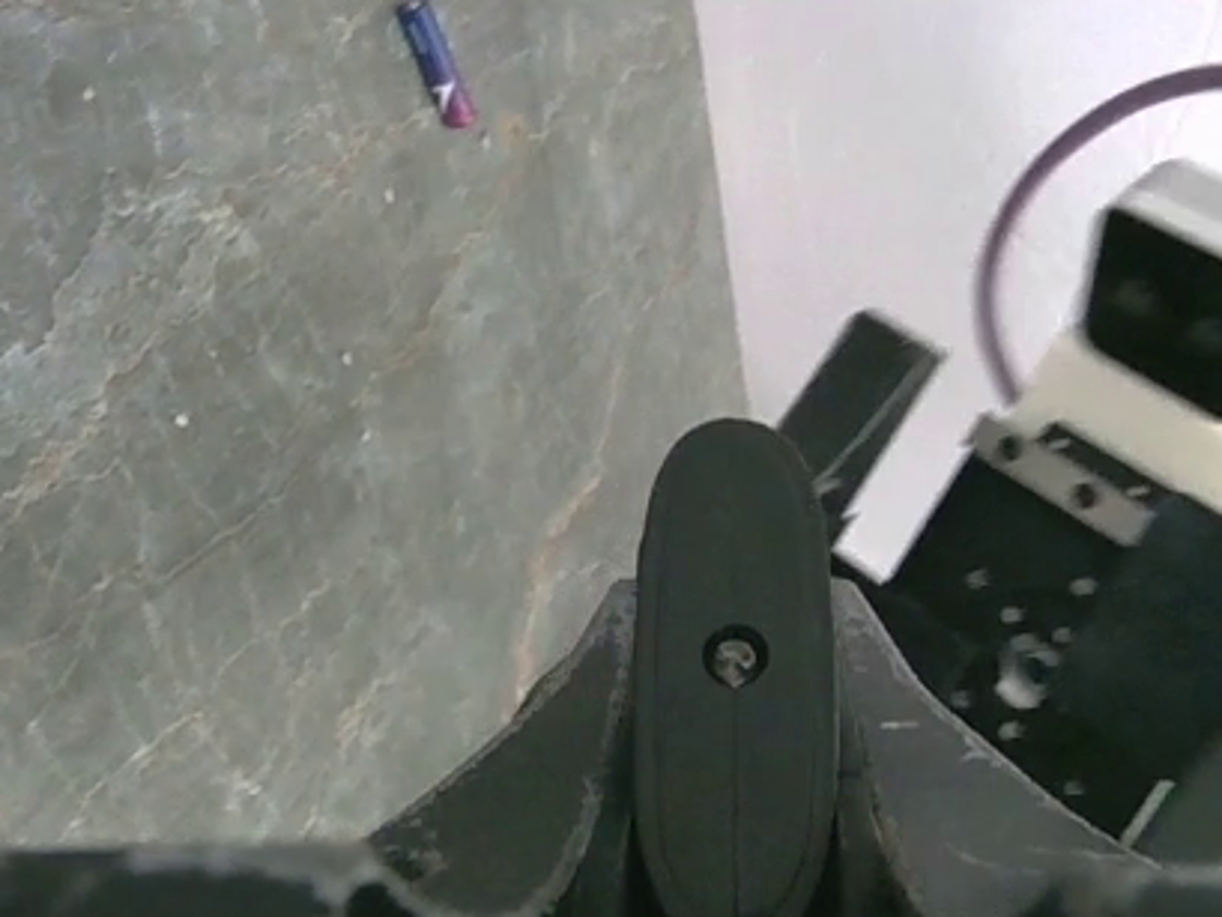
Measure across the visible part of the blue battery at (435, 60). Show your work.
Actual size: about 4.2 cm
Edge pixels: (411, 2), (462, 126)
Apparent size = sqrt((462 - 411)^2 + (126 - 2)^2) = 134 px
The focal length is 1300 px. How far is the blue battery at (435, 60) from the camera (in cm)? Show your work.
Distance from the camera = focal length * actual size / apparent size = 1300 * 4.2 / 134 = 40.7 cm
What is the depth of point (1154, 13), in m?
0.68
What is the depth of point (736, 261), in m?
0.78
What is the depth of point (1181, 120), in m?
0.70
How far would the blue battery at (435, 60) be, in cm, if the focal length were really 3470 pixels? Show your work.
Distance from the camera = focal length * actual size / apparent size = 3470 * 4.2 / 134 = 108.8 cm
